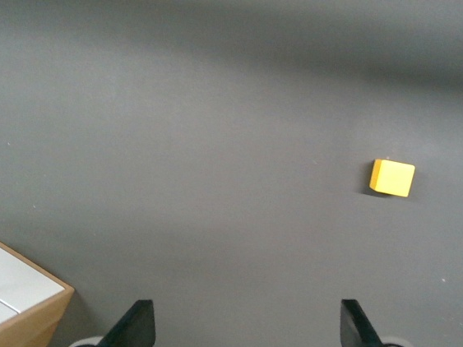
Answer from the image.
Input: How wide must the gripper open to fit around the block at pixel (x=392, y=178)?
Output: 6.3 centimetres
